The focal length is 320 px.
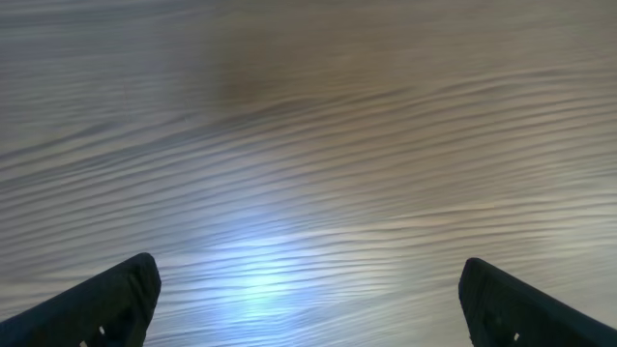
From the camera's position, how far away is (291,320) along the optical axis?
0.297m

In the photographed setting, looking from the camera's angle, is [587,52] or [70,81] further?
[587,52]

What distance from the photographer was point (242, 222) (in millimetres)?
291

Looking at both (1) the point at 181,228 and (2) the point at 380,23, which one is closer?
(1) the point at 181,228

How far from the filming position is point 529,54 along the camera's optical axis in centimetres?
33.7

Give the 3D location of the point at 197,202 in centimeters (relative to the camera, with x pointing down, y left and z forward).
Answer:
(2.6, 10.0, 28.6)

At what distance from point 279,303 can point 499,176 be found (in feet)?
0.851

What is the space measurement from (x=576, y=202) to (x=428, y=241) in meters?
0.180

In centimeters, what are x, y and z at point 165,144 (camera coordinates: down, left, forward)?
(-2.6, 12.8, 28.3)

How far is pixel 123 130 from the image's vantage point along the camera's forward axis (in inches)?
10.92

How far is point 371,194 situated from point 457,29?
192 millimetres

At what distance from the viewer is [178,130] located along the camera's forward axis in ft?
0.933

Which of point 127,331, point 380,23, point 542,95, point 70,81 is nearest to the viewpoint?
point 127,331

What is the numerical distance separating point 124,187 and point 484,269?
0.934 ft

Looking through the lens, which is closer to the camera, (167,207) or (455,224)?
(167,207)

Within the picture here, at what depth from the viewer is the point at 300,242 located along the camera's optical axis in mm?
299

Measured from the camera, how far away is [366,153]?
0.310m

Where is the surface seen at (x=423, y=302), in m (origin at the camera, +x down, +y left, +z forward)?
(0.130, -0.116, 0.319)

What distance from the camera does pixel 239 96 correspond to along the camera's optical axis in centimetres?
29.2

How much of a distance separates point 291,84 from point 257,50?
0.143 ft

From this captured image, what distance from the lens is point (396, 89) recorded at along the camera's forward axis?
31.5 centimetres

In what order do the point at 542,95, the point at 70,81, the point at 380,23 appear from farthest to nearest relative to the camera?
the point at 542,95 > the point at 380,23 > the point at 70,81

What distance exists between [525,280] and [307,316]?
0.778 feet
